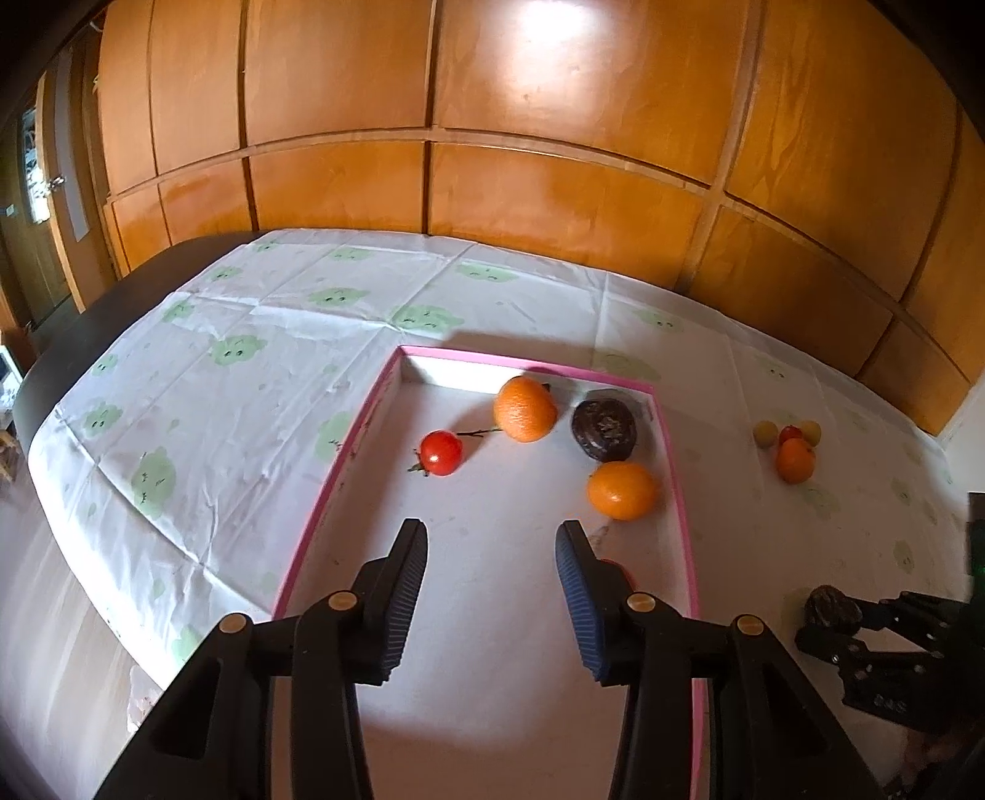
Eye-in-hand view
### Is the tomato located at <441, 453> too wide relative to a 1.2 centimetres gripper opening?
Yes.

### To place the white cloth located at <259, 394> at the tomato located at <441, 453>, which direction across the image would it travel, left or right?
Right.

